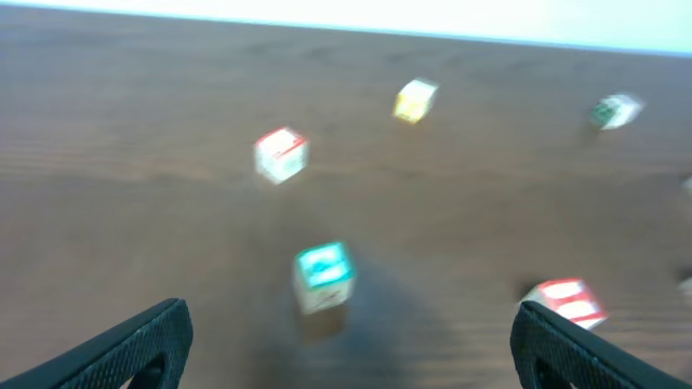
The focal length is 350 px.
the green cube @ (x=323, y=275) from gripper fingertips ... 0.127m
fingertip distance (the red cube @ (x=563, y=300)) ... 0.200m
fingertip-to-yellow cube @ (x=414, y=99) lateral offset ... 0.073m right
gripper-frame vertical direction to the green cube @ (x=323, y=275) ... down
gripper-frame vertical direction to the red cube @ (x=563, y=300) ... down
